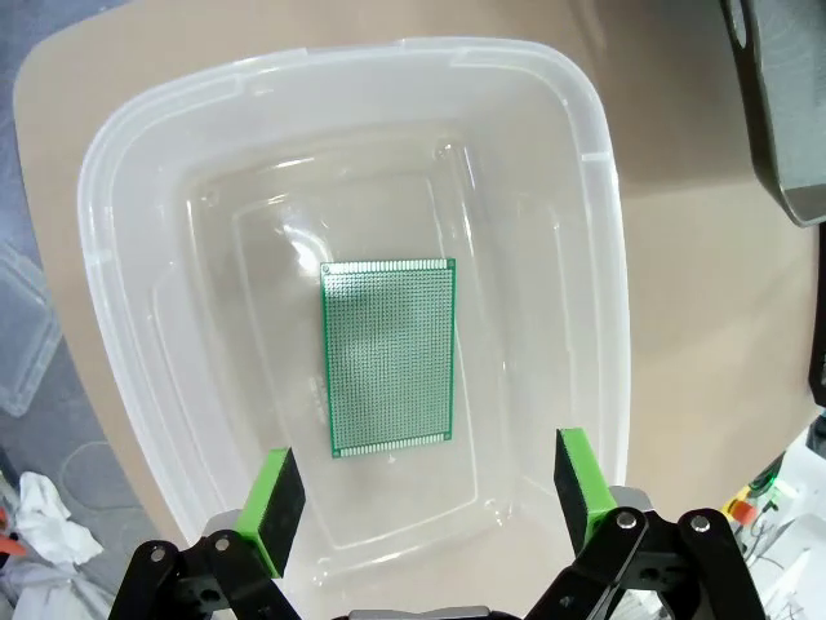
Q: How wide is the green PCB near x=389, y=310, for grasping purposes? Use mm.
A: ~79mm.
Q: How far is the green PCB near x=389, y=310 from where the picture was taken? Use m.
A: ~0.270m.
